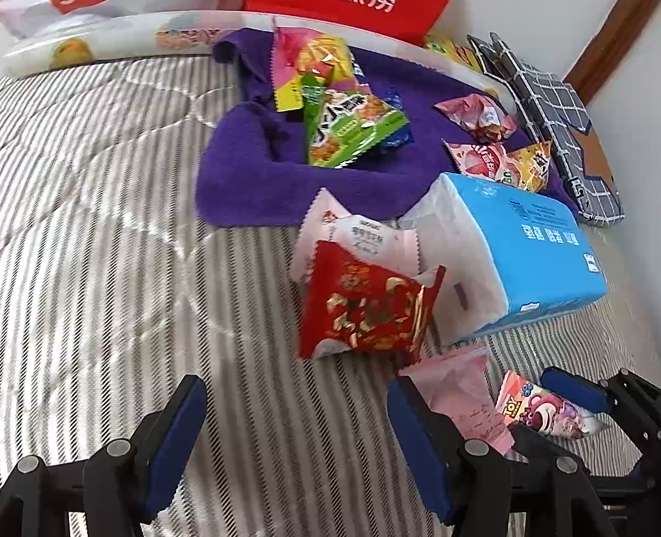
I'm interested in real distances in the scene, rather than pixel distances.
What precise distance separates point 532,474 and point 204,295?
15.2 centimetres

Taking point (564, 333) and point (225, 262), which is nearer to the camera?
point (225, 262)

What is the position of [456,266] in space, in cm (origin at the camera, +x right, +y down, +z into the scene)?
(6.8, -0.2, 17.3)

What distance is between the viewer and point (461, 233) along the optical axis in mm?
169

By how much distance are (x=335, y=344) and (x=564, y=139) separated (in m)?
0.424

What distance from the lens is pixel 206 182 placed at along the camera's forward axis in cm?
16.1

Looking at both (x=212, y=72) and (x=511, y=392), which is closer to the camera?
(x=511, y=392)

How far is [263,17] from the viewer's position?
0.252m

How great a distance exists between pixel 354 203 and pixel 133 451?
16.0 cm

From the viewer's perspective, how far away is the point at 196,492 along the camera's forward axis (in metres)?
0.106

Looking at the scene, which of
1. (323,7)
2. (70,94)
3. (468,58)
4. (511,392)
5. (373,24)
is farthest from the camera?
(468,58)

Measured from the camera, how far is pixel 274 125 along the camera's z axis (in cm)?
19.3

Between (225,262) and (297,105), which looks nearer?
(225,262)

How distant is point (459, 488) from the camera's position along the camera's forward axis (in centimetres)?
6.2

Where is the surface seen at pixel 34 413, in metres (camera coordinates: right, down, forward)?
(-0.131, 0.063, 0.094)

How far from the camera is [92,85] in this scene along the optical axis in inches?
8.20

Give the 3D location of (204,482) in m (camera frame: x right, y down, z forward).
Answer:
(-0.050, 0.088, 0.109)

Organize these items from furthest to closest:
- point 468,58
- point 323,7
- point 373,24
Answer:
point 468,58
point 373,24
point 323,7

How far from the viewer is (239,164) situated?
157 mm

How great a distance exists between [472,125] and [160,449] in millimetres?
380

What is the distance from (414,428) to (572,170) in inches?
16.21

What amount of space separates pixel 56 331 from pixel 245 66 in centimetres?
23.3

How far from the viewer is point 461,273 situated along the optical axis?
170 millimetres
